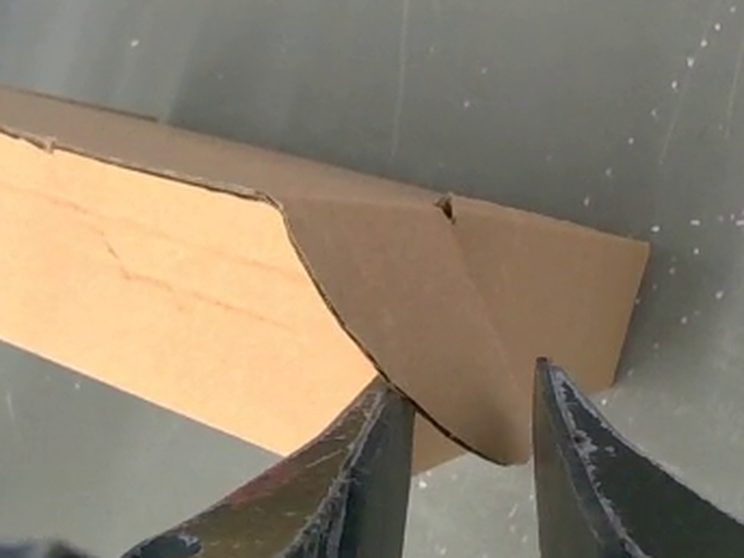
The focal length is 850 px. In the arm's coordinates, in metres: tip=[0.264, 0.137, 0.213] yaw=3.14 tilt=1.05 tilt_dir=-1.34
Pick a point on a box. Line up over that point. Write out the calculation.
Box: pixel (236, 284)
Going straight down, the gripper lands at: (665, 385)
Offset right in the image ≈ -0.060 m
Offset up in the image ≈ 0.021 m
Image right, in the arm's axes = (cos(yaw), sin(yaw)) = (cos(3.14), sin(3.14)) = (-1.000, 0.002)
Image up, in the arm's axes = (-sin(yaw), cos(yaw)) = (-0.002, -1.000)
Move = offset right × image right + offset up × image up = -0.060 × (-1.000, 0.002) + 0.021 × (-0.002, -1.000) = (0.060, -0.021) m
Target = tip + move = (0.264, 0.137) + (0.060, -0.021) = (0.324, 0.116) m
Distance to move = √(0.060² + (-0.021)²) = 0.064 m
Already lined up (within 0.02 m)? 0.064 ≥ 0.02, so no
